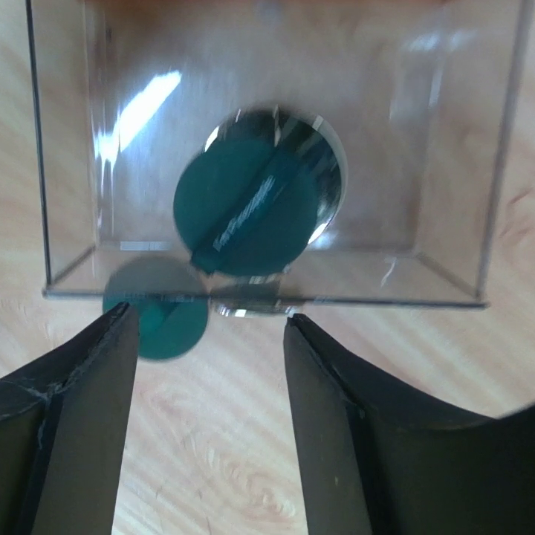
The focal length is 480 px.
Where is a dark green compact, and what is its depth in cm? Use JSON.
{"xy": [153, 324], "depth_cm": 23.7}
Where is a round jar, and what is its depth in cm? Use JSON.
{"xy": [258, 206], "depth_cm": 16.4}
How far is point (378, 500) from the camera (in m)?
0.07
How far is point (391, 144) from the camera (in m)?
0.22
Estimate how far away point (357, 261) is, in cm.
23.5
